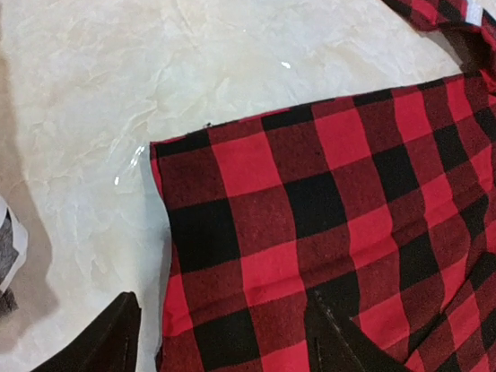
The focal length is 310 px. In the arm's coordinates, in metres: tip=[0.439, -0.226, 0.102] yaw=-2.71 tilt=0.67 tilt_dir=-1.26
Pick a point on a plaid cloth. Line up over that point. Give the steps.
Plaid cloth: pixel (368, 199)
Where the gripper would land: (208, 272)
Offset right in the picture ~ 0.115 m
Offset up in the picture ~ 0.044 m
Picture right, in the arm's axes = (cos(yaw), sin(yaw)) = (cos(-2.71), sin(-2.71)) = (-0.908, -0.418)
Picture up, in the arm's axes = (-sin(yaw), cos(yaw)) = (0.418, -0.908)
Move = offset right * picture right + offset up * picture up = 0.115 * (-0.908, -0.418) + 0.044 * (0.418, -0.908) = (-0.086, -0.088) m
New position = tip + move = (0.439, -0.226) + (-0.086, -0.088) = (0.353, -0.314) m
Length of the move = sqrt((-0.086)**2 + (-0.088)**2) = 0.123 m
Lined up already (within 0.02 m)? 0.123 >= 0.02, so no
